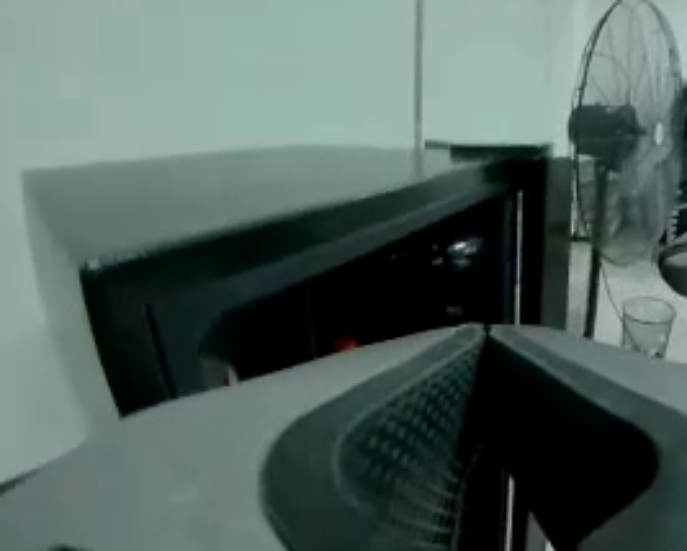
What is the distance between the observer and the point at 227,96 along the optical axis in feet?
2.533

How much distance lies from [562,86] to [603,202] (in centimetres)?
180.9

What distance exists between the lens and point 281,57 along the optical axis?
0.823 m

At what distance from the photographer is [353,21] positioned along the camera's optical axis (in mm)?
928

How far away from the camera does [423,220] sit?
0.252m

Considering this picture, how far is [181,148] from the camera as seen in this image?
0.743 m

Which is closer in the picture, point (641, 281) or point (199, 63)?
point (199, 63)

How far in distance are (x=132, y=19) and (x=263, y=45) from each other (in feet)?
0.950

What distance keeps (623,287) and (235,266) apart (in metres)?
2.418

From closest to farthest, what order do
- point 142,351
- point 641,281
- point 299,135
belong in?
1. point 142,351
2. point 299,135
3. point 641,281

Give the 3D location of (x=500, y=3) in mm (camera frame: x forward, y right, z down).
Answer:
(1477, 719, -1320)

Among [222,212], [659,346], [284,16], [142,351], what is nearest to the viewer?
[142,351]

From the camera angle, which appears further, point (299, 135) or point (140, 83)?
point (299, 135)

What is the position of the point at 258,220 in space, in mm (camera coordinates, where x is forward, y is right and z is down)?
(172, -36, -22)

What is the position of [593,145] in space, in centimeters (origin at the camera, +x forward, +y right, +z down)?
(87.3, 67.6, -32.8)

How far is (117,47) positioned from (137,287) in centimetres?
66.7

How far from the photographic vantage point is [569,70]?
81.79 inches

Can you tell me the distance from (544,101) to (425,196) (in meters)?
2.605

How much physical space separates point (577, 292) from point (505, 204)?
6.486ft

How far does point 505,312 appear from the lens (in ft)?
1.342

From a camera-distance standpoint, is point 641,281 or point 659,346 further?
point 641,281

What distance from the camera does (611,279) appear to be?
6.739 ft

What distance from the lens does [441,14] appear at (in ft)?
3.885
